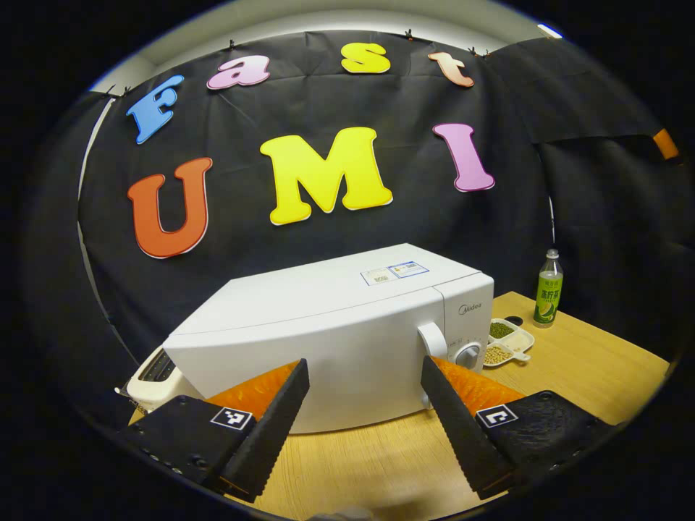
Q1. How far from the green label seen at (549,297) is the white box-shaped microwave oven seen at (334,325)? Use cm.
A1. 51.5

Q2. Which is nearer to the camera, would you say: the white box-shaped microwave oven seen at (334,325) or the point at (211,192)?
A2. white box-shaped microwave oven seen at (334,325)

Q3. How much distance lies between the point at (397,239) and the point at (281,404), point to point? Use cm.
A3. 63.9

